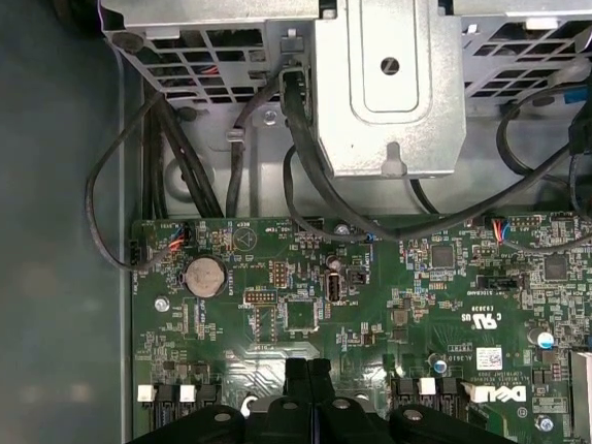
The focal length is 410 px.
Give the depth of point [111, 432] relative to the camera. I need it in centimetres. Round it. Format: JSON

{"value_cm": 19}

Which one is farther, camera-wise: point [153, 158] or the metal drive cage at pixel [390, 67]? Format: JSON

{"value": "point [153, 158]"}

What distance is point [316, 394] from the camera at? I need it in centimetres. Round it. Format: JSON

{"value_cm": 12}

